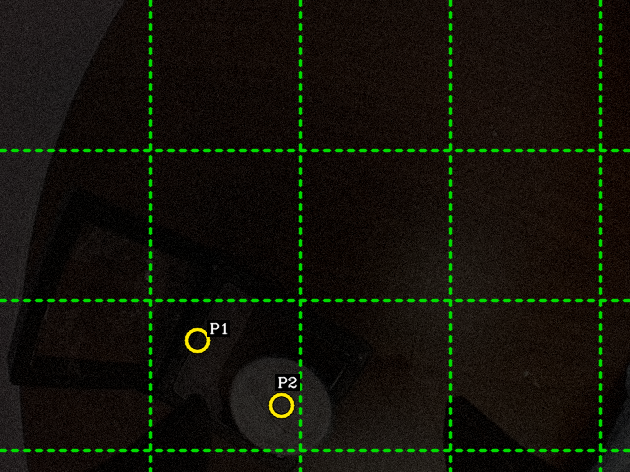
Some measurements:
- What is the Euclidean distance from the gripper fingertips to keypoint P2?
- 30 mm
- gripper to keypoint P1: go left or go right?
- left
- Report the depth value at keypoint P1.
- 126 mm
